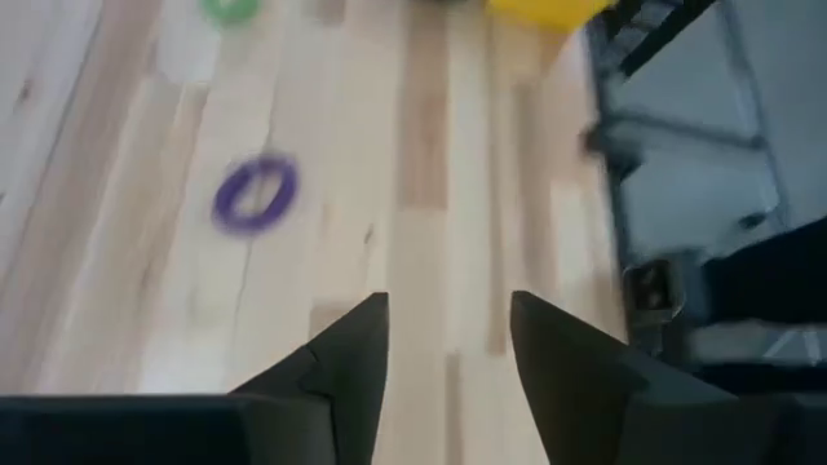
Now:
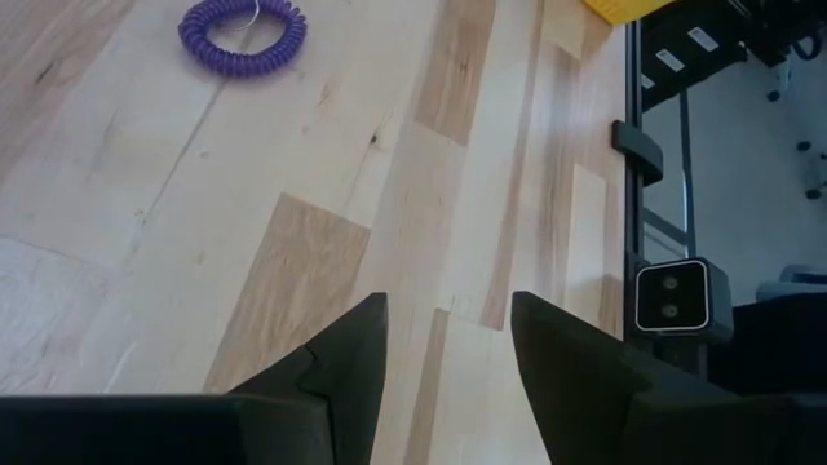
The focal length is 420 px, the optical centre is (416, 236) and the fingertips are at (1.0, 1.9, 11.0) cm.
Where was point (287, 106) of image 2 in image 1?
[300, 234]
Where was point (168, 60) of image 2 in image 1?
[213, 235]
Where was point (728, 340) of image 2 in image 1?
[704, 313]
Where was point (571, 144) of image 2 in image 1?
[543, 167]
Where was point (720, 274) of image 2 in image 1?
[690, 258]
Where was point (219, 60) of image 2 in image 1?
[243, 221]
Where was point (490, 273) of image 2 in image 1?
[487, 309]
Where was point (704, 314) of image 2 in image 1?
[679, 299]
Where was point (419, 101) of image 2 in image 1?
[399, 190]
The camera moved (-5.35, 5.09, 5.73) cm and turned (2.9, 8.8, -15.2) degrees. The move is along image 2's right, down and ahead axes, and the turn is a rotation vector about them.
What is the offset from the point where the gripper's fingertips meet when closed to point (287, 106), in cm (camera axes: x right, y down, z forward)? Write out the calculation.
Same point in image 1: (300, 234)
Lens distortion: small
Corrected for the turn = (300, 234) rotated by (-2.9, -8.8, 15.2) degrees = (230, 215)
Disparity in y = 215 − 106 = 109 px
Pixels from centre = 215 − 236 = -21 px
Depth = (focal length × move down − pixels from centre × move ahead) ÷ disparity = (420 × 5.09 − (-21) × 5.73) ÷ 109 = (2137.8 − (-120.33)) ÷ 109 = 2258.13 ÷ 109 = 20.7 cm
Right of the camera = (x − centre x) × depth ÷ focal length = (287 − 416) × 20.7 ÷ 420 = -6.4 cm
Down from the camera = (y − centre y) × depth ÷ focal length = (106 − 236) × 20.7 ÷ 420 = -6.4 cm
Offset = (right, down, depth) − fingertips = (-6.4, -6.4, 20.7) − (1.0, 1.9, 11.0) = (-7.4, -8.3, 9.7) cm
Is that point where the fingertips would close? no
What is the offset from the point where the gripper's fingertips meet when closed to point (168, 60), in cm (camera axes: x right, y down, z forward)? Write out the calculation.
Same point in image 1: (213, 235)
Lens distortion: small
Corrected for the turn = (213, 235) rotated by (-2.9, -8.8, 15.2) degrees = (133, 190)
Disparity in y = 190 − 60 = 130 px
Pixels from centre = 190 − 236 = -46 px
Depth = (focal length × move down − pixels from centre × move ahead) ÷ disparity = (420 × 5.09 − (-46) × 5.73) ÷ 130 = (2137.8 − (-263.58)) ÷ 130 = 2401.38 ÷ 130 = 18.5 cm
Right of the camera ≈ -11.0 cm
Down from the camera ≈ -7.9 cm
Offset = (right, down, depth) − fingertips = (-11.0, -7.9, 18.5) − (1.0, 1.9, 11.0) = (-12.0, -9.8, 7.5) cm
Is that point where the fingertips would close? no
